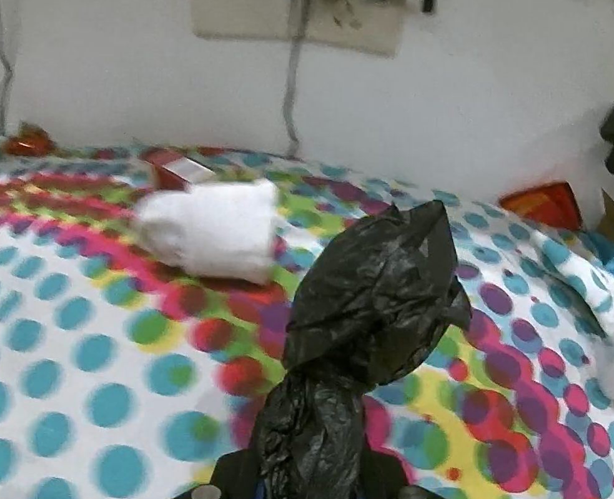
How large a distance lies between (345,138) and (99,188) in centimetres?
22.3

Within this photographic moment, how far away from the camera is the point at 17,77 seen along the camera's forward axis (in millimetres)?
329

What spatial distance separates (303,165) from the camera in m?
0.351

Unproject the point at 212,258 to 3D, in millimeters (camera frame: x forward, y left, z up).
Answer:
(207, 52, -4)

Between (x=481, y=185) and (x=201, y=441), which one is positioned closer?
(x=201, y=441)

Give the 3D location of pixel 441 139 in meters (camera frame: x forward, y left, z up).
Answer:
(0.326, -0.121, 0.104)

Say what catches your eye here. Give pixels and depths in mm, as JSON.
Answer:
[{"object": "rolled white sock", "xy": [214, 231], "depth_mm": 204}, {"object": "black plastic bag", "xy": [364, 312], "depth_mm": 84}]

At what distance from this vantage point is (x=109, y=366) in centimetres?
16.9

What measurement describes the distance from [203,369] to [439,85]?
287 millimetres

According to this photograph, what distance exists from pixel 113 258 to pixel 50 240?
67mm

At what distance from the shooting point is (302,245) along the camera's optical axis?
259 mm

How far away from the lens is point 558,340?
21.4 centimetres

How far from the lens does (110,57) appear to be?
0.317 m

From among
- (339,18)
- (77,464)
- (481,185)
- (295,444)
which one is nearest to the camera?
(295,444)

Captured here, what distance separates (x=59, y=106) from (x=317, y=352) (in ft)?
1.432

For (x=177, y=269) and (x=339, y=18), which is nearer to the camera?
(x=177, y=269)

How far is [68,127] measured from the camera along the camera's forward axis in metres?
0.369

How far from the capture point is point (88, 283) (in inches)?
8.40
